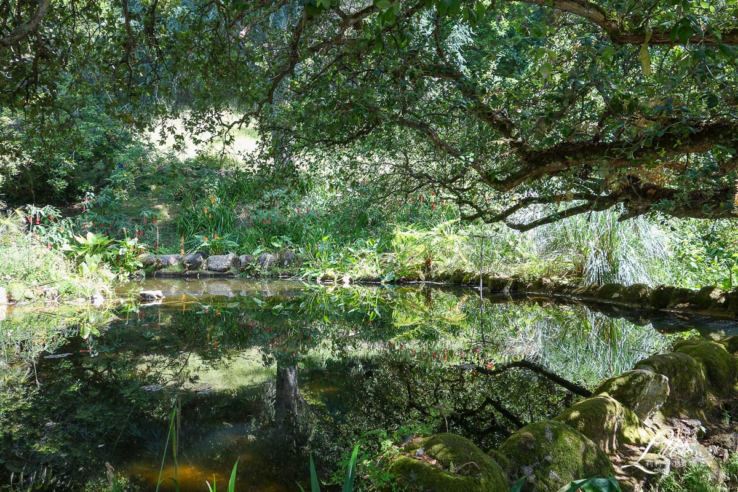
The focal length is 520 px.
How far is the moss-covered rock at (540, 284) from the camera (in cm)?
839.1
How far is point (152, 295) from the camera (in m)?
7.984
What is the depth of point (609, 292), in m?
7.328
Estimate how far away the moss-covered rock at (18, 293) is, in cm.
718.4
